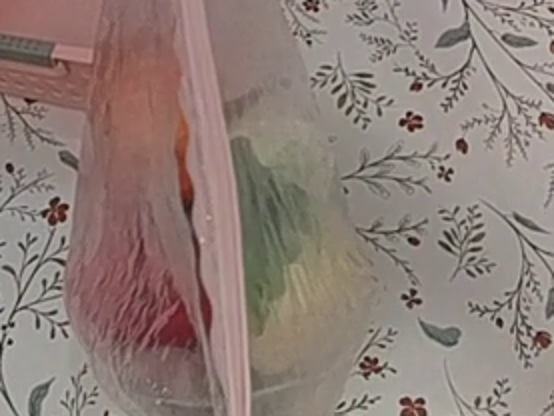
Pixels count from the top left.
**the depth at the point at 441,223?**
about 43.4 centimeters

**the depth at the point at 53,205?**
about 43.3 centimeters

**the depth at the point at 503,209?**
about 44.0 centimeters

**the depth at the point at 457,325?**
about 40.3 centimeters

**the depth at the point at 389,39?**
about 50.2 centimeters

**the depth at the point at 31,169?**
about 44.5 centimeters

